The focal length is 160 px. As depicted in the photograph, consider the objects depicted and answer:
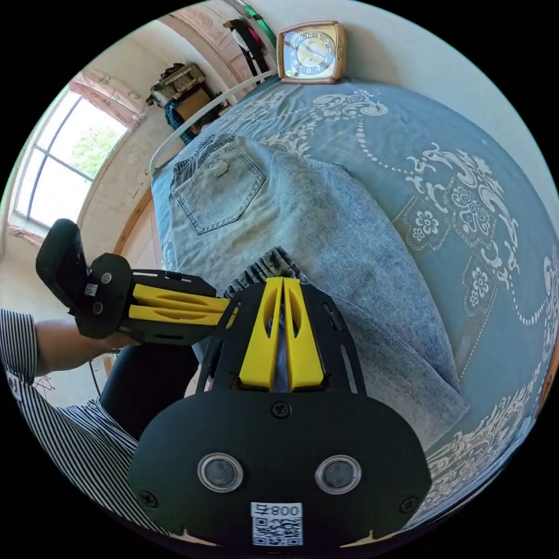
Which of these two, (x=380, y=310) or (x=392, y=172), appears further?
(x=392, y=172)

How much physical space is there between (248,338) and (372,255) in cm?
18.0

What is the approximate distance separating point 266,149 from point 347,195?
217mm

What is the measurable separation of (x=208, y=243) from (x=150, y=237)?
2263 millimetres

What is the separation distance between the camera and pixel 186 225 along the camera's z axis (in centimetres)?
33.4

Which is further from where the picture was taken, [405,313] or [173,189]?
[173,189]

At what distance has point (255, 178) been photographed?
294 millimetres

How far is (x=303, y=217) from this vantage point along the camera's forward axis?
0.232m

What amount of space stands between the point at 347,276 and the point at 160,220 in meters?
0.592

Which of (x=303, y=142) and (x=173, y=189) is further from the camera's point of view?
(x=173, y=189)

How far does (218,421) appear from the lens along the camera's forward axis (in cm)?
3.9

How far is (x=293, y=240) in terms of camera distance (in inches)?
9.21

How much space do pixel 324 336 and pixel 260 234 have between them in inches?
8.62

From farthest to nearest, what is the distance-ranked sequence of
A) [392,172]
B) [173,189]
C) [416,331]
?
[173,189], [392,172], [416,331]

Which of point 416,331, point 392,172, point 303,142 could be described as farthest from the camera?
point 303,142

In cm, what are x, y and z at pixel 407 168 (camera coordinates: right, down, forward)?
(22.9, -20.8, 19.6)

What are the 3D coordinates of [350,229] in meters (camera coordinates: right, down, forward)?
(0.094, -0.073, 0.203)

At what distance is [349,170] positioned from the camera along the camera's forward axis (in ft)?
0.783

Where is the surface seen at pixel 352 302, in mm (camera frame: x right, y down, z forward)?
(84, 22, 183)

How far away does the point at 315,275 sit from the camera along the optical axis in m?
0.211

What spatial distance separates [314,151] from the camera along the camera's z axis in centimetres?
27.7

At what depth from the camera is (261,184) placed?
288 millimetres

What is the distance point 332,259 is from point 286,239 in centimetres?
7.6
